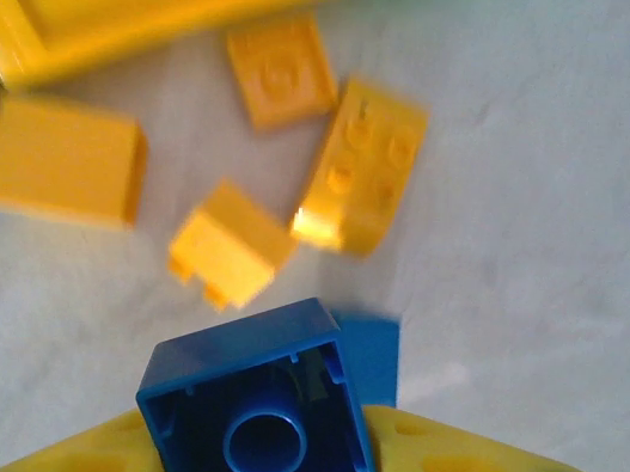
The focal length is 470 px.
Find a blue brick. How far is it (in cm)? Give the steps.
Pixel: (249, 403)
Endpoints: (161, 458), (357, 400)
Size in pixels = sqrt((357 - 161)^2 + (458 - 400)^2) = 204 px
Physical size: about 3.2 cm
Distance = focal length * physical size / size in pixels = 470 * 3.2 / 204 = 7.4 cm
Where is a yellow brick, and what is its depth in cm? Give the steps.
Pixel: (230, 244)
Endpoints: (189, 218), (269, 283)
Size in pixels = sqrt((269 - 189)^2 + (283 - 218)^2) = 103 px
Physical size: about 3.2 cm
Distance = focal length * physical size / size in pixels = 470 * 3.2 / 103 = 14.6 cm
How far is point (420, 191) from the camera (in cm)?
18.5
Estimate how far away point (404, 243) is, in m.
0.185
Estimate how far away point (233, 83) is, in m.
0.172
